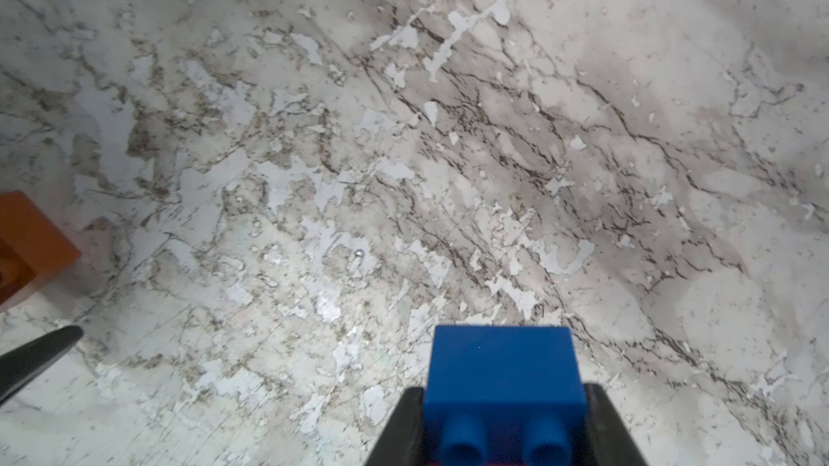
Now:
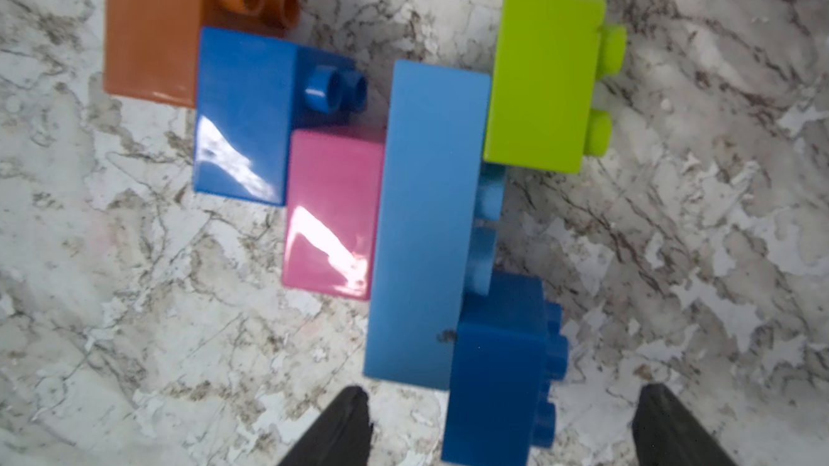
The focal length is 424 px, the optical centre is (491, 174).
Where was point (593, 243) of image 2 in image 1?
[438, 255]
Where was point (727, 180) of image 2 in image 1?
[517, 219]
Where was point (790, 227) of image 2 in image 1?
[552, 247]
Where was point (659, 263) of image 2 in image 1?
[478, 268]
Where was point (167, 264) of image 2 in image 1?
[131, 271]
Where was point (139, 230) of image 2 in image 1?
[109, 246]
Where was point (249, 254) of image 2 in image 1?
[199, 263]
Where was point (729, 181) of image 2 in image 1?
[518, 220]
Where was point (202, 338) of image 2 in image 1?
[158, 323]
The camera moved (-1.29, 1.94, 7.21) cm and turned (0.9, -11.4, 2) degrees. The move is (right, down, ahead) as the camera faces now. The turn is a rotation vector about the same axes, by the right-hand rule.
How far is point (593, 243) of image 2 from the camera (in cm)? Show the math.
Same point in image 1: (438, 255)
Lens distortion: small
With the camera's turn undone = (438, 255) rotated by (-0.9, 11.4, -2) degrees = (526, 262)
Shift in x = 526 − 593 = -67 px
Pixels from centre = 526 − 491 = 35 px
Depth = (focal length × move right − pixels from centre × move ahead) ÷ shift = (424 × (-1.29) − 35 × 7.21) ÷ (-67) = (-546.96 − 252.35) ÷ (-67) = -799.31 ÷ (-67) = 11.9 cm
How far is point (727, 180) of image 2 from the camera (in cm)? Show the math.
Same point in image 1: (517, 219)
Lens distortion: small
With the camera's turn undone = (517, 219) rotated by (-0.9, 11.4, -2) degrees = (606, 225)
Shift in x = 606 − 727 = -121 px
Pixels from centre = 606 − 491 = 115 px
Depth = (focal length × move right − pixels from centre × move ahead) ÷ shift = (424 × (-1.29) − 115 × 7.21) ÷ (-121) = (-546.96 − 829.15) ÷ (-121) = -1376.11 ÷ (-121) = 11.4 cm
